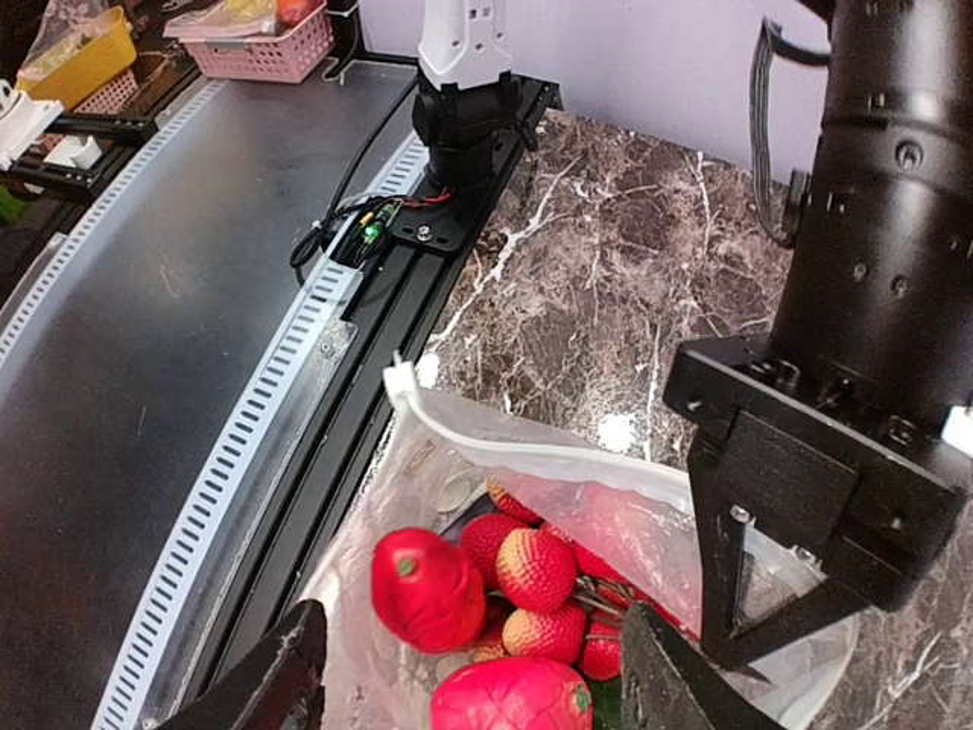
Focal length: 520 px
Operator: Which horizontal direction in the frame leads the bag @ 627,508 to the food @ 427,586?
Robot: Left
Operator: Would a 10 centimetres advance of the gripper leave its fingertips short of the spot where they're even with the bag @ 627,508? (yes/no)
Robot: No
